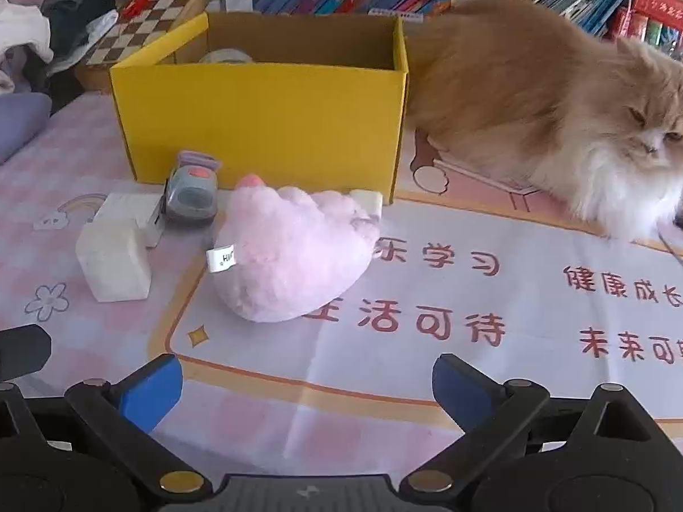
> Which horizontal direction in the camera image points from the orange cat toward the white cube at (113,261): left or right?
left
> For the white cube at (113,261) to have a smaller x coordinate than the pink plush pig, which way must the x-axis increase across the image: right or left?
right
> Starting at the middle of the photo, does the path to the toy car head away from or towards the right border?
away from
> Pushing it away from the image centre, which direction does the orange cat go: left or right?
right
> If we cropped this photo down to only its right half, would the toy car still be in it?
no
